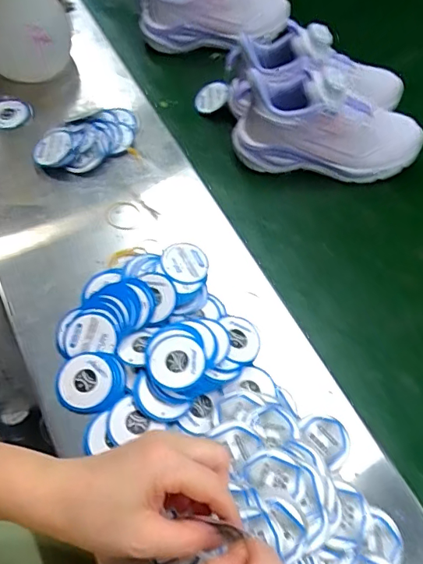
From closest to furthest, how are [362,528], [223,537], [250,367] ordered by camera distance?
[223,537]
[362,528]
[250,367]

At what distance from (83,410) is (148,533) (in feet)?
0.470

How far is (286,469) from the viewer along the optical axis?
370mm

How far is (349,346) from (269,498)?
172 millimetres

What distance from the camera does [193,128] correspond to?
0.600 meters

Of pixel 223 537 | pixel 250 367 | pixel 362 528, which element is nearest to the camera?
pixel 223 537

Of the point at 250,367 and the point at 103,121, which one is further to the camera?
the point at 103,121

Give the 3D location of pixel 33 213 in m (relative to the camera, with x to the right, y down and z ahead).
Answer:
(-0.186, -0.072, 0.490)

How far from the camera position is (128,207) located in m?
0.519

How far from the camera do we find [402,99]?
1.944 ft

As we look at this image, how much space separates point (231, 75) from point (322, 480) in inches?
18.15

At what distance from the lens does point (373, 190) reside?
56.0 cm

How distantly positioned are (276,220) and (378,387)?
211 mm

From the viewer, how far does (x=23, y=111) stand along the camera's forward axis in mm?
543

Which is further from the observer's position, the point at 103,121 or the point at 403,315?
the point at 103,121

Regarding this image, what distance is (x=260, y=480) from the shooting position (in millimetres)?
364

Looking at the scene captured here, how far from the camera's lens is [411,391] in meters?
0.441

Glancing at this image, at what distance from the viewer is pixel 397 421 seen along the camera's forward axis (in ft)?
1.400

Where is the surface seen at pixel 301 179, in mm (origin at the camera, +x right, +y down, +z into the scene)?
(109, -123, 569)

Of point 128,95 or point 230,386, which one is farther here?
point 128,95

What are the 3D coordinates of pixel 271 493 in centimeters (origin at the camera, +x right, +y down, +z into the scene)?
(4.5, 16.1, 35.9)

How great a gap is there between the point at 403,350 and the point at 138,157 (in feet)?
1.124

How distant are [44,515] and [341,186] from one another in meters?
0.461
